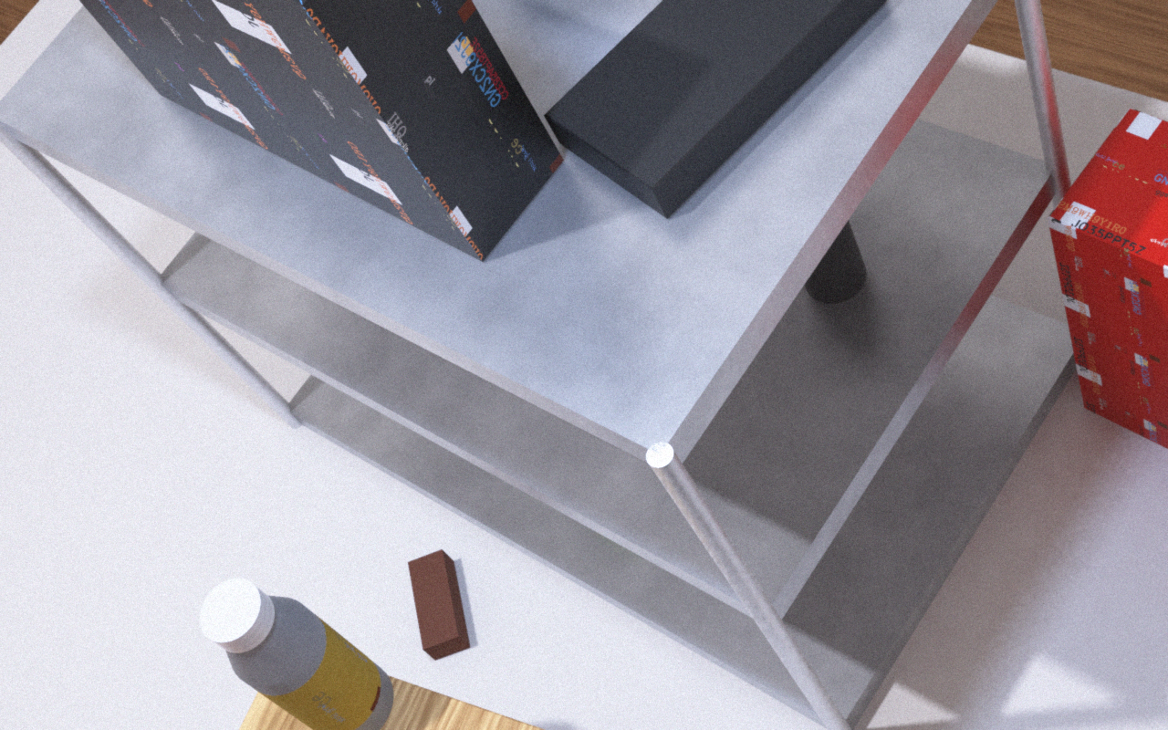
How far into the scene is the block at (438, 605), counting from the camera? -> Approximately 966 mm.
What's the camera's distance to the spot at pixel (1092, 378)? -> Roughly 873 mm.
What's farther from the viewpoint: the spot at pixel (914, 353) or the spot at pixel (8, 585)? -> The spot at pixel (8, 585) is more distant.
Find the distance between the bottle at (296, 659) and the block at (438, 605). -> They're about 220 mm apart.
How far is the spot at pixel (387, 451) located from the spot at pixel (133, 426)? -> I'd say 213 mm.
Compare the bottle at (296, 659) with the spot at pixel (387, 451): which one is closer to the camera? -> The bottle at (296, 659) is closer to the camera.
